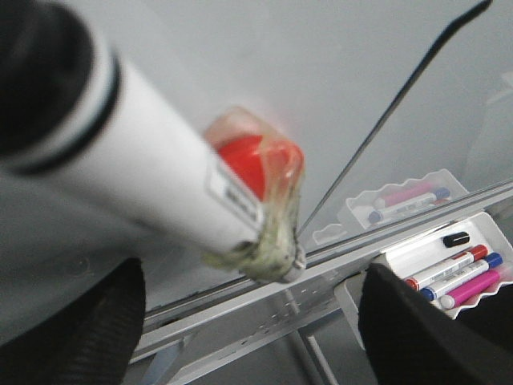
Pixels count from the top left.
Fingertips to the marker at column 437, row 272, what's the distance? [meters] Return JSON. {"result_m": 0.404}
